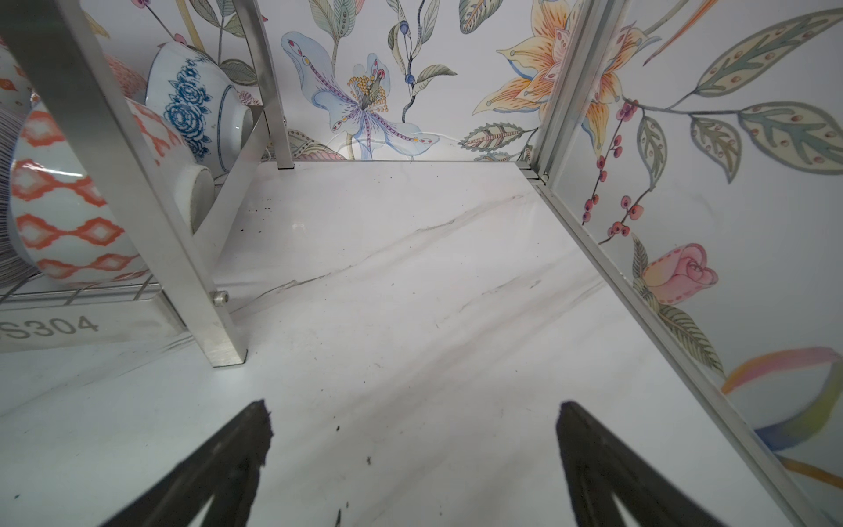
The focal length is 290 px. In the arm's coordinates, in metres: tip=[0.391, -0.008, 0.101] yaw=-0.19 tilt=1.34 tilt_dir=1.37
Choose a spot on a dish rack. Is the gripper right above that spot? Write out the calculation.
Dish rack: pixel (177, 302)
Spot straight below the gripper: (396, 497)
Offset right in the image: about -0.121 m
Offset up in the image: about 0.064 m
Image right, in the arm's axes = (cos(yaw), sin(yaw)) = (cos(-0.19), sin(-0.19)) = (0.982, -0.189)
Image up, in the arm's axes = (-sin(yaw), cos(yaw)) = (0.189, 0.982)
Move = offset right * image right + offset up * image up = -0.121 * (0.982, -0.189) + 0.064 * (0.189, 0.982) = (-0.107, 0.086) m
Target = tip + move = (0.391, -0.008) + (-0.107, 0.086) = (0.284, 0.078) m
Distance to move = sqrt((-0.107)^2 + 0.086^2) = 0.137 m
Lined up (within 0.02 m)? 0.137 >= 0.02, so no
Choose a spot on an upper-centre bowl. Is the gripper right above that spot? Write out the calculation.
Upper-centre bowl: pixel (191, 92)
Spot straight below the gripper: (396, 497)
Offset right in the image: about -0.174 m
Offset up in the image: about 0.216 m
Image right, in the arm's axes = (cos(yaw), sin(yaw)) = (cos(-0.19), sin(-0.19)) = (0.982, -0.189)
Image up, in the arm's axes = (-sin(yaw), cos(yaw)) = (0.189, 0.982)
Move = offset right * image right + offset up * image up = -0.174 * (0.982, -0.189) + 0.216 * (0.189, 0.982) = (-0.130, 0.245) m
Target = tip + move = (0.391, -0.008) + (-0.130, 0.245) = (0.261, 0.237) m
Distance to move = sqrt((-0.130)^2 + 0.245^2) = 0.277 m
Lined up (within 0.02 m)? 0.277 >= 0.02, so no
